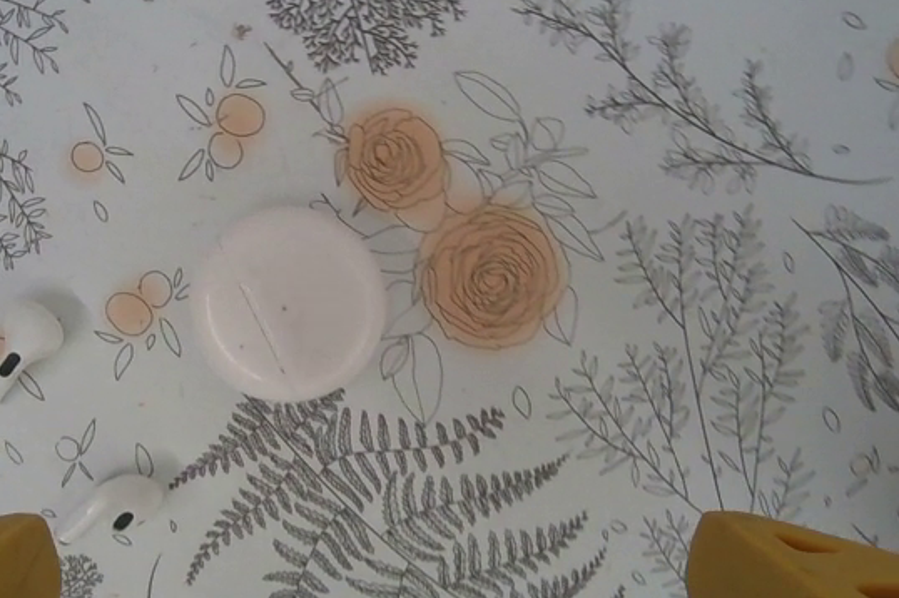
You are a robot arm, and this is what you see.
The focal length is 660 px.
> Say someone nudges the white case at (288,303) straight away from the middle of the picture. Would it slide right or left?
Left.
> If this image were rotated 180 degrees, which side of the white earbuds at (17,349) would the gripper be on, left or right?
Left.
